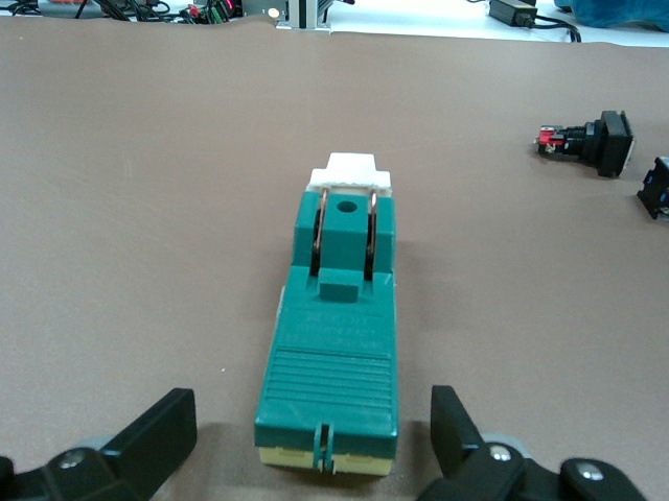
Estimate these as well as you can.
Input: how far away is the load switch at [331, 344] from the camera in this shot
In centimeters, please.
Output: It's roughly 13.9 centimeters from the lens.
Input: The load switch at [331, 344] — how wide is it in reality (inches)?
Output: Around 1.7 inches, I'd say.
